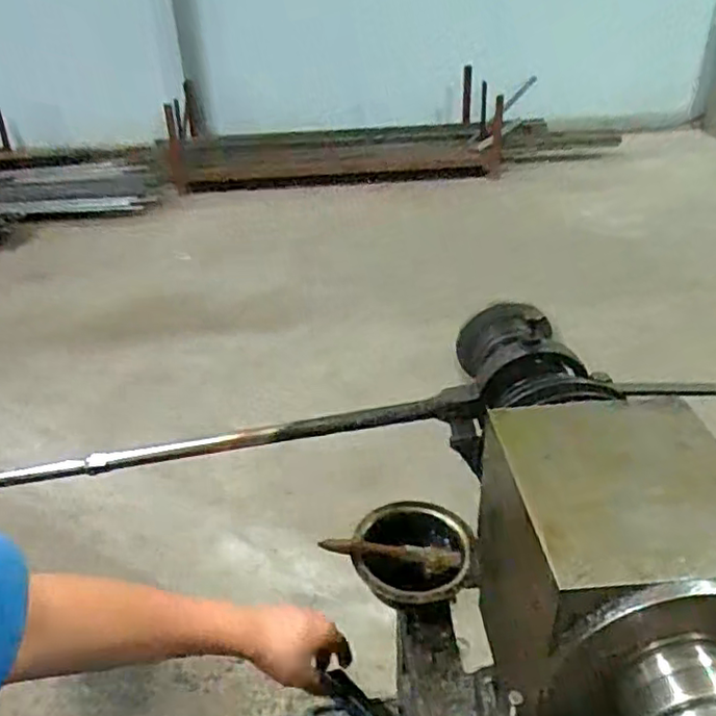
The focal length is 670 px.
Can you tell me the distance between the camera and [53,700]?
1.402 m

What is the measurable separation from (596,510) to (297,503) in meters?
1.541

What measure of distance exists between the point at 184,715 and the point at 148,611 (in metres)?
1.048

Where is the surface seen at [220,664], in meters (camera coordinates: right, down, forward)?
(-0.297, 0.660, 1.433)

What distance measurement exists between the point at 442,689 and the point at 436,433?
3.740 feet

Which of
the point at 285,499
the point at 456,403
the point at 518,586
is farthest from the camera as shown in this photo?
the point at 285,499

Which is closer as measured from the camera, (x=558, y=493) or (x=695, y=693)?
(x=695, y=693)

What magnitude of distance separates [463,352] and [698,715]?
0.444m

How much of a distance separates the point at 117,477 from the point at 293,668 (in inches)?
57.58

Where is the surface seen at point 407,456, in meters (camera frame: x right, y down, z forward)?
(0.135, 0.269, 1.823)

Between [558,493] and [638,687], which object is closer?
[638,687]

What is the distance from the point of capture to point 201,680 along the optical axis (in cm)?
141.2

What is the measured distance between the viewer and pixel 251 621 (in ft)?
1.849

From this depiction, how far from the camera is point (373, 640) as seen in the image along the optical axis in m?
1.739

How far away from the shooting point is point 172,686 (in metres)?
1.411

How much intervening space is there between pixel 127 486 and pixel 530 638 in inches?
63.80

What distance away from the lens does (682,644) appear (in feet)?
1.282

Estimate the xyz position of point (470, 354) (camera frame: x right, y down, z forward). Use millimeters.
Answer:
(124, -4, 734)

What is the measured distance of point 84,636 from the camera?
0.476 m

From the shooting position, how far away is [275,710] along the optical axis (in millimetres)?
1373

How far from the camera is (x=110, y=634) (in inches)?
19.17

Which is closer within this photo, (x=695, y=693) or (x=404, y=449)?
(x=695, y=693)

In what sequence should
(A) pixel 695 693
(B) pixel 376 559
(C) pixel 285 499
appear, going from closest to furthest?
(A) pixel 695 693
(B) pixel 376 559
(C) pixel 285 499
